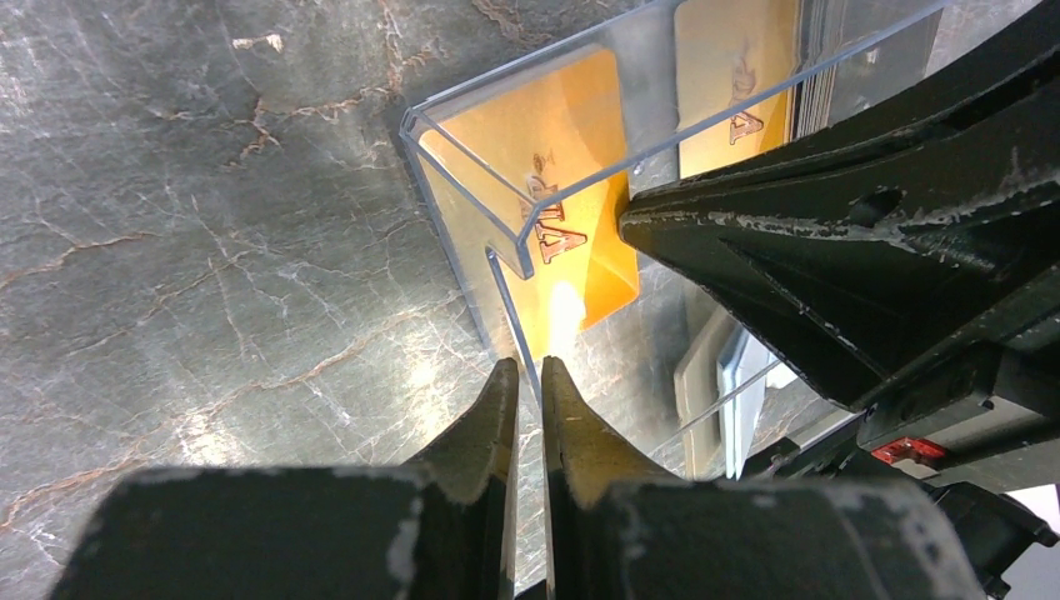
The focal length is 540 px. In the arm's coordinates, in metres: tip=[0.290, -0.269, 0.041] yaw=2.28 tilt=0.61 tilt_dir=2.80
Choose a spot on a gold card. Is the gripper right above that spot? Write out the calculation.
Gold card: pixel (543, 130)
Going straight down, the gripper lands at: (476, 308)
Offset right in the picture ≈ 0.019 m
Offset up in the picture ≈ 0.056 m
Picture right, in the arm's axes = (cos(yaw), sin(yaw)) = (cos(2.28), sin(2.28)) = (-0.651, 0.759)
Picture up, in the arm's axes = (-sin(yaw), cos(yaw)) = (-0.759, -0.651)
Move = offset right × picture right + offset up × picture up = 0.019 × (-0.651, 0.759) + 0.056 × (-0.759, -0.651) = (-0.055, -0.022) m
Target = tip + move = (0.290, -0.269) + (-0.055, -0.022) = (0.235, -0.291) m
Distance to move = √((-0.055)² + (-0.022)²) = 0.059 m
Lined up (within 0.02 m)? 0.059 ≥ 0.02, so no
